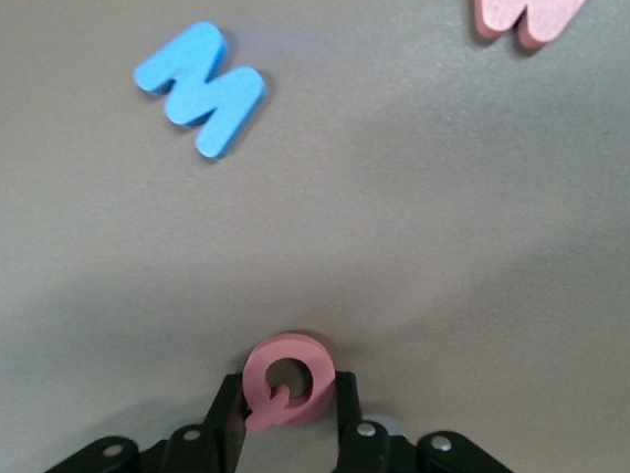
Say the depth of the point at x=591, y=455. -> 5.9 in
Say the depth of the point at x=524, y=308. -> 5.7 in
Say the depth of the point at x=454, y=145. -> 5.6 in
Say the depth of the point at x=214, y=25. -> 5.7 in
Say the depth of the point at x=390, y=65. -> 5.5 in
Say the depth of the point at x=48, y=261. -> 6.3 in
